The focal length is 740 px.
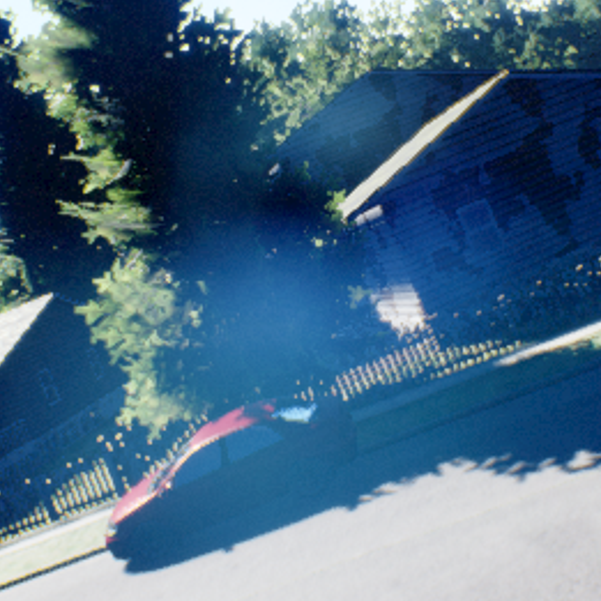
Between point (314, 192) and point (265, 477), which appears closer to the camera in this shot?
point (265, 477)

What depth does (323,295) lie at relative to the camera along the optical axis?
686 inches

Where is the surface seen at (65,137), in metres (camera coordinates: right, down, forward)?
(-13.62, -9.67, 42.09)

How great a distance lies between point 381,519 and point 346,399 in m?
8.53

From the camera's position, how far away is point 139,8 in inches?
666

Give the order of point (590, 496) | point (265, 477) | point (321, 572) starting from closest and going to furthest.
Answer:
point (590, 496) < point (321, 572) < point (265, 477)

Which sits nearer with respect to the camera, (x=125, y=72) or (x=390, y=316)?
(x=125, y=72)

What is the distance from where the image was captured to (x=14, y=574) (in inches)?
642

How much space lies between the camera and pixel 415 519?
10737mm

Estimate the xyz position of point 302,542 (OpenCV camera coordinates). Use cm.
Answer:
(4, 354, 1166)

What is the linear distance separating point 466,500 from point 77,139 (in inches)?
1565

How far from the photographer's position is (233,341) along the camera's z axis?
17.0 metres

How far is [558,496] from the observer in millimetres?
9575

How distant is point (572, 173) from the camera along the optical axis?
2175 cm

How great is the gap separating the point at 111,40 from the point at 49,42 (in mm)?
1537

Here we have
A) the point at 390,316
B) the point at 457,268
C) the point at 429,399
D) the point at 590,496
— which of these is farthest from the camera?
the point at 390,316

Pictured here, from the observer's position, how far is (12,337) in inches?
1263

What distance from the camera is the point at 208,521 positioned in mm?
13670

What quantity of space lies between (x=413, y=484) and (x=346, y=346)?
7120 millimetres

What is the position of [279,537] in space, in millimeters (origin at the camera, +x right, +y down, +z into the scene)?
(-318, 3652, 12249)

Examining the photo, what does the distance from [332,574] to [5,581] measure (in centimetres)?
902

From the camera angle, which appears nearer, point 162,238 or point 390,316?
point 162,238

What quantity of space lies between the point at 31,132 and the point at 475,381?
34353mm
